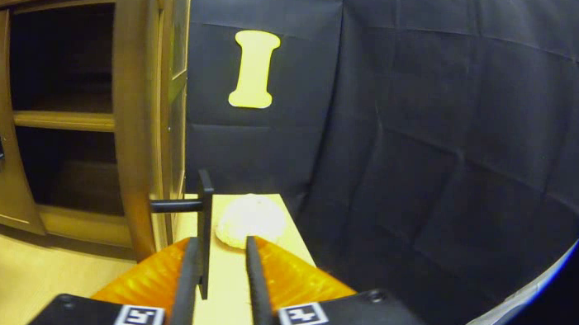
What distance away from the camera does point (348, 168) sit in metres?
1.133

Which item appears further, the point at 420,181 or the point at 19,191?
the point at 420,181

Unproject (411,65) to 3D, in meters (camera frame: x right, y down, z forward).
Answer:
(0.440, -0.340, 0.786)

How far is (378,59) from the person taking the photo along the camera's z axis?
2.965ft

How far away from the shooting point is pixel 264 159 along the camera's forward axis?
1.202 m

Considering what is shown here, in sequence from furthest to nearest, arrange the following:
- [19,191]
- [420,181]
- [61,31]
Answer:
[420,181] → [61,31] → [19,191]

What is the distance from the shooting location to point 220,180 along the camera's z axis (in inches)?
45.98

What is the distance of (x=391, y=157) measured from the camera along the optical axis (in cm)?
93.3

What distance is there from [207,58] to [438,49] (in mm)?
821

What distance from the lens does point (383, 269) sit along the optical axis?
960 millimetres

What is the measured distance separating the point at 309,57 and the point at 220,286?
3.216 ft

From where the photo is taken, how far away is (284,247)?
70.5cm

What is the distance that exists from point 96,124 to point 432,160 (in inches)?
35.15

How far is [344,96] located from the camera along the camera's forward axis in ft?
3.578

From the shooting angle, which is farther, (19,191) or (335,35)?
(335,35)

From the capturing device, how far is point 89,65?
1.722 feet

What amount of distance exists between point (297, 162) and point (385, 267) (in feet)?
2.268

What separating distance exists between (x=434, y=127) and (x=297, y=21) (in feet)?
2.271

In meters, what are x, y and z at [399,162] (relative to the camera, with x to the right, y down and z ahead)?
(0.399, 0.013, 0.902)

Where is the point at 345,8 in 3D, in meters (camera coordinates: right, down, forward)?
(0.296, -0.735, 0.970)

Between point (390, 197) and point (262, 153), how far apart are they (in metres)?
0.592

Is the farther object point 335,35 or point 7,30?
point 335,35

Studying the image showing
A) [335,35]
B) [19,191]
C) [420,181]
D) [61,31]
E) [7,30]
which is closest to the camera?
[7,30]
